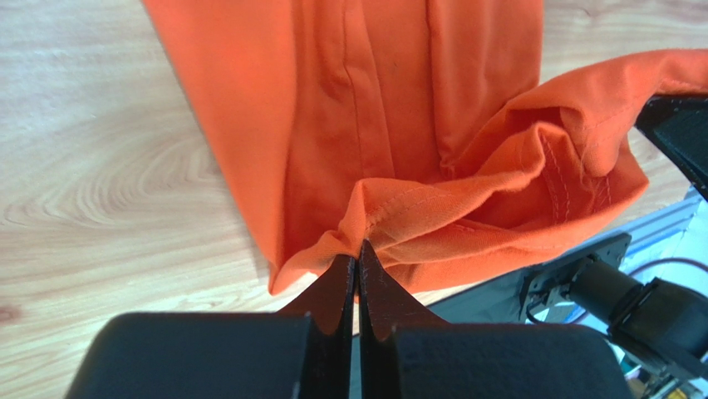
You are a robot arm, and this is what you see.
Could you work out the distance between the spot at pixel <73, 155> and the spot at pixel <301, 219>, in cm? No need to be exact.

12

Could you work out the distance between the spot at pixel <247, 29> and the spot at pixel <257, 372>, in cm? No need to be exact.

18

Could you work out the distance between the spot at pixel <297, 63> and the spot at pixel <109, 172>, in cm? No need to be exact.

11

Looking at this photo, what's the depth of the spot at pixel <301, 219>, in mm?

222

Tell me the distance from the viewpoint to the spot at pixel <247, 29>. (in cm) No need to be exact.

17

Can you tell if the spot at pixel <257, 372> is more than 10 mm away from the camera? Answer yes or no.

Yes

